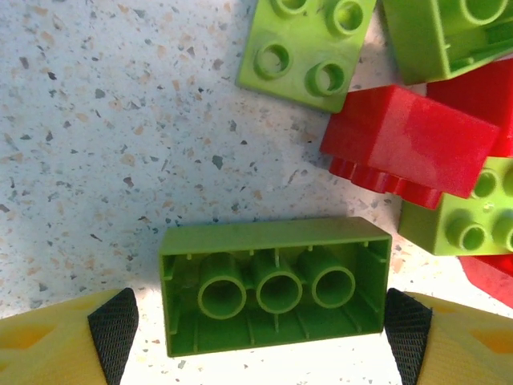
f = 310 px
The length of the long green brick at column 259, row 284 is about 6.3 cm.
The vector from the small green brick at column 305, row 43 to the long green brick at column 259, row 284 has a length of 6.7 cm.
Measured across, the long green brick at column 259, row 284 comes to 3.5 cm.
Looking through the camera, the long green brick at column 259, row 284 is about 8.6 cm away.
